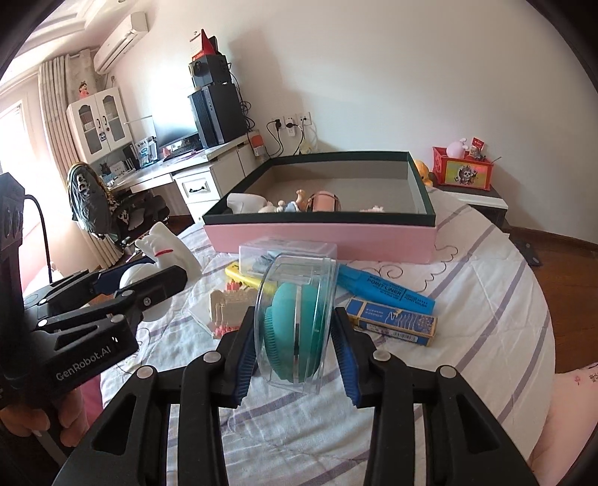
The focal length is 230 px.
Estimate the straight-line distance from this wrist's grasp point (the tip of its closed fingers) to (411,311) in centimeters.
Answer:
10.0

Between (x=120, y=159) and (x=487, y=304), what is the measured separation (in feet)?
9.070

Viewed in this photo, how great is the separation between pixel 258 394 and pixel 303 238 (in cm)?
16.3

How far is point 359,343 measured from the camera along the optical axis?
0.084 m

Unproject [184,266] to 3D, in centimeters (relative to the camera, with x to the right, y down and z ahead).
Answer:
(-7.3, 0.7, 14.1)

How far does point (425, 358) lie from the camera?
14.2 cm

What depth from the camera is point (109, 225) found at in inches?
48.86

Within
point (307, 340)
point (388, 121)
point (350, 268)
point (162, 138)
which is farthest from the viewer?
point (162, 138)

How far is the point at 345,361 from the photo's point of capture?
0.272 feet

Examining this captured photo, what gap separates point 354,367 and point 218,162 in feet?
3.934

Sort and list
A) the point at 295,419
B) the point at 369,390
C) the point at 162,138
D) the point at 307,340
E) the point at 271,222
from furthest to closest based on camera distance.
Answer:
1. the point at 162,138
2. the point at 271,222
3. the point at 295,419
4. the point at 307,340
5. the point at 369,390

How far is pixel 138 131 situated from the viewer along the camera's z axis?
1.652 meters

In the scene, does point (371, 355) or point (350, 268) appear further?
point (350, 268)

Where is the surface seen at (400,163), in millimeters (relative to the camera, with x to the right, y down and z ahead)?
(193, -168, 364)

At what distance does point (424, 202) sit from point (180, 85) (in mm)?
1924

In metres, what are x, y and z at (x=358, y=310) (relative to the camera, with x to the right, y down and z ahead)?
(0.052, 0.045, 0.182)

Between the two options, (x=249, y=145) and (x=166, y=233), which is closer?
(x=166, y=233)

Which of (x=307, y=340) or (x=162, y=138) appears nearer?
(x=307, y=340)

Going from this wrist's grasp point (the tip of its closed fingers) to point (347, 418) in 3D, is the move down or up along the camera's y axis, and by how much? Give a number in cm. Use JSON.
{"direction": "down", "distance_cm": 7.3}

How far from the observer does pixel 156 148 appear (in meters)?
1.657

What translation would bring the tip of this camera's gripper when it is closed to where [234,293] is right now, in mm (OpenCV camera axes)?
(-52, -5, 59)

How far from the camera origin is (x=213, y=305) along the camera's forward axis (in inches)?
6.93

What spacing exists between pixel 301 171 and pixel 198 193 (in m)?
0.914

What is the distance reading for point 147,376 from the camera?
0.060 m

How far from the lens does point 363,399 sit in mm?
61

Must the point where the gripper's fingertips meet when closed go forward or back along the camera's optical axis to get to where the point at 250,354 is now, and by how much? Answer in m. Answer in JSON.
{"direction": "back", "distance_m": 0.041}

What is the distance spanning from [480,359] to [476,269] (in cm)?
10.6
